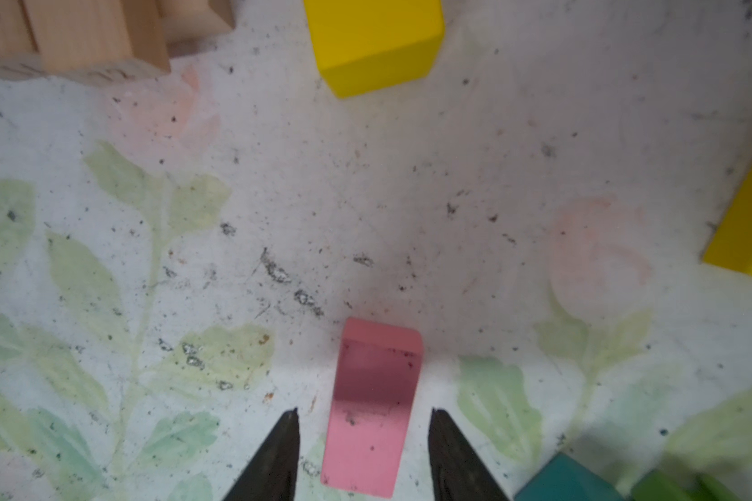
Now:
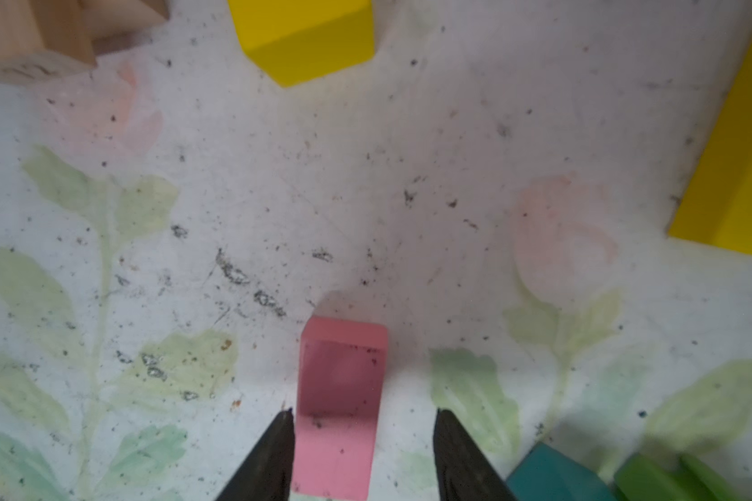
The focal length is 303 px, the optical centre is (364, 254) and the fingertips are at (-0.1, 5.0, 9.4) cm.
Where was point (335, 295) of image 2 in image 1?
[372, 299]
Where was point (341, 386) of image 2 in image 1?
[375, 386]
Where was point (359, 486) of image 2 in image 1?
[386, 483]
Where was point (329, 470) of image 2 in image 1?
[358, 466]
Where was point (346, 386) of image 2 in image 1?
[379, 386]
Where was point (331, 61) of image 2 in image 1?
[390, 78]
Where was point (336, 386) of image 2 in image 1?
[370, 386]
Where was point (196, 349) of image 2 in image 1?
[235, 342]
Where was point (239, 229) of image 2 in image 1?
[285, 230]
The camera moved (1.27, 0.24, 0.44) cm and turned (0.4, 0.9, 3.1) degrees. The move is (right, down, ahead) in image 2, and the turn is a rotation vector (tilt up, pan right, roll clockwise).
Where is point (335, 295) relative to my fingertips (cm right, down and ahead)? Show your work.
Match in image 1: (372, 299)
Lens distortion: small
Without the rotation = (372, 299) rotated by (-0.4, -0.9, -3.1) degrees = (370, 301)
Disparity in x = 370 − 335 = 35 px
Pixels from centre = 370 − 364 = 6 px
Depth = (focal length × move right − pixels from centre × move ahead) / disparity = (303 × 1.27 − 6 × 0.44) / 35 = (384.81 − 2.64) / 35 = 382.17 / 35 = 10.9 cm
Right of the camera = (x − centre x) × depth / focal length = (335 − 364) × 10.9 / 303 = -1.0 cm
Down from the camera = (y − centre y) × depth / focal length = (295 − 254) × 10.9 / 303 = 1.5 cm
Offset = (right, down, depth) − fingertips = (-1.0, 1.5, 10.9) − (-0.1, 5.0, 9.4) = (-0.9, -3.5, 1.5) cm
Is that point where the fingertips would close? no
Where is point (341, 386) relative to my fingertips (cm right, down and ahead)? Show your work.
Match in image 1: (375, 386)
Lens distortion: small
Without the rotation = (375, 386) rotated by (-0.4, -0.9, -3.1) degrees = (377, 388)
Disparity in x = 377 − 341 = 36 px
Pixels from centre = 377 − 364 = 13 px
Depth = (focal length × move right − pixels from centre × move ahead) / disparity = (303 × 1.27 − 13 × 0.44) / 36 = (384.81 − 5.72) / 36 = 379.09 / 36 = 10.5 cm
Right of the camera ≈ -0.8 cm
Down from the camera ≈ 4.3 cm
Offset = (right, down, depth) − fingertips = (-0.8, 4.3, 10.5) − (-0.1, 5.0, 9.4) = (-0.7, -0.7, 1.1) cm
Is that point where the fingertips would close? maybe
